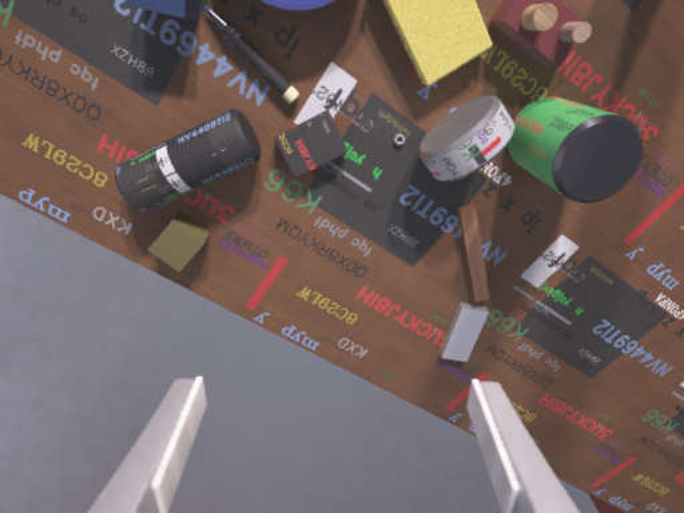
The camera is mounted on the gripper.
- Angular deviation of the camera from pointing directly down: 27 degrees
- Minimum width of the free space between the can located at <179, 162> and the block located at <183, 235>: 0.7 inches
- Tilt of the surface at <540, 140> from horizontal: 90 degrees
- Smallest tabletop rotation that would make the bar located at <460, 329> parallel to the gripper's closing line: 78 degrees
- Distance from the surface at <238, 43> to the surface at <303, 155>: 4.5 inches
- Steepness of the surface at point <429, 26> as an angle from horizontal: 0 degrees
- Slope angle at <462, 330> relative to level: 1 degree
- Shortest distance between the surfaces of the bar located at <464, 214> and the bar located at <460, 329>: 0.4 inches
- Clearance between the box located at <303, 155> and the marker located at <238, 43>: 0.8 inches
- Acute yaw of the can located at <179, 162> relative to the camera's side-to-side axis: 24 degrees
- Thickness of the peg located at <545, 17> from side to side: 0.8 inches
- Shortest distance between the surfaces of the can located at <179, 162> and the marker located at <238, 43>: 1.5 inches
